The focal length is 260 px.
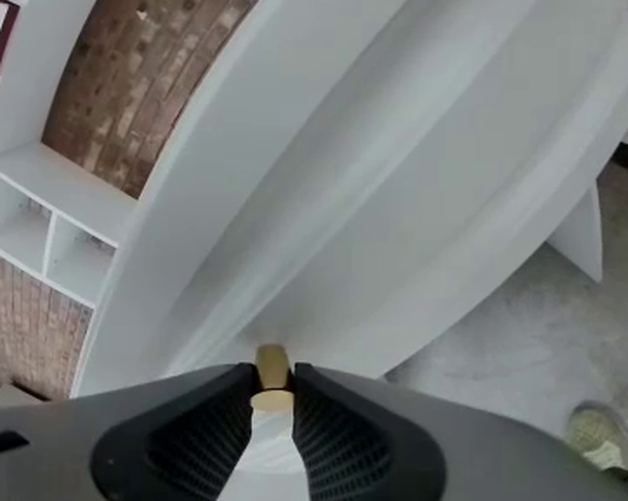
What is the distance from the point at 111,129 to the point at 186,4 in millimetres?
444

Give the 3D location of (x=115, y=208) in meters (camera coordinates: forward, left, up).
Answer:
(0.605, 0.553, 0.114)

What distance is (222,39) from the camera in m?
0.580

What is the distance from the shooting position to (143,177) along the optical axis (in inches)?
29.42

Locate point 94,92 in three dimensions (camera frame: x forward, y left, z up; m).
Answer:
(0.557, 0.660, 0.486)

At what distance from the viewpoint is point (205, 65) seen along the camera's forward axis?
2.001 feet

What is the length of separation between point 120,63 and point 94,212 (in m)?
0.457

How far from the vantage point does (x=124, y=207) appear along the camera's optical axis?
2.084ft

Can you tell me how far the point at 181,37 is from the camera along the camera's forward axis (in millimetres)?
548

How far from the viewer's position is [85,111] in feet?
1.900

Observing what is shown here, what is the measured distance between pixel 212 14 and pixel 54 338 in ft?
6.032

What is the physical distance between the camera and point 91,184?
588mm

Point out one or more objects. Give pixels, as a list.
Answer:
- small tan knob [274, 366]

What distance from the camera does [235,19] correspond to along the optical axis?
558mm
